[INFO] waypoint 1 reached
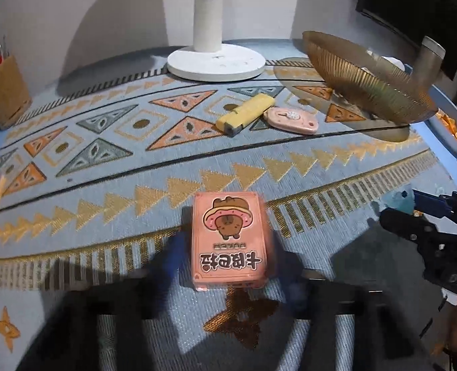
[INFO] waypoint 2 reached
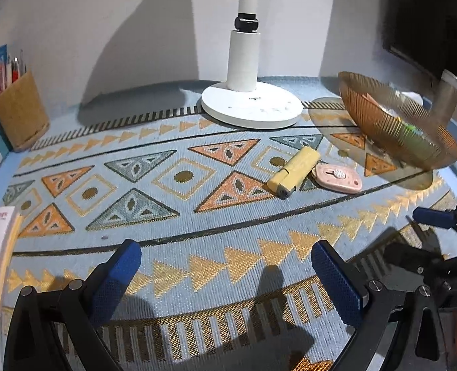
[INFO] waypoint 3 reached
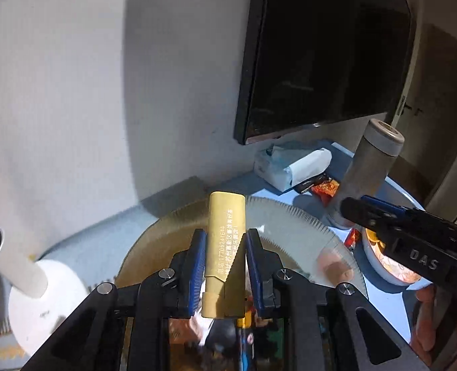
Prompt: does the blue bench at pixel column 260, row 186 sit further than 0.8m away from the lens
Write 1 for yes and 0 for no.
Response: 0

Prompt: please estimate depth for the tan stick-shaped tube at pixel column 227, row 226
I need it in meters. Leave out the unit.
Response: 0.121

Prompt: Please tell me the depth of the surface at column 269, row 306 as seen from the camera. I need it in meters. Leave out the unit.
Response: 0.065

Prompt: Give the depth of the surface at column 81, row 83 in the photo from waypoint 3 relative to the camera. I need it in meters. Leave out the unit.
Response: 0.150

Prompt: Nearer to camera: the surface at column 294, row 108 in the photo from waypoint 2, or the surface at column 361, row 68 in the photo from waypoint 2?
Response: surface at column 294, row 108 in the photo from waypoint 2

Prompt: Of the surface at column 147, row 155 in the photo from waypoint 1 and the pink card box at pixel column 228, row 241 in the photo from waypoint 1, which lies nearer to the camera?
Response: pink card box at pixel column 228, row 241 in the photo from waypoint 1

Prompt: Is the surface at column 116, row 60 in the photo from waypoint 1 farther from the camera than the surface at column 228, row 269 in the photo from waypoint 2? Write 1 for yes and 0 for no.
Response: 1

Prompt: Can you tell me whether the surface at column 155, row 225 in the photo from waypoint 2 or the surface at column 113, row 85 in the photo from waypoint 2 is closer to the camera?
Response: surface at column 155, row 225 in the photo from waypoint 2

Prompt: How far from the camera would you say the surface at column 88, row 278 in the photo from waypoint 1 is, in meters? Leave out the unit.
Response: 0.102

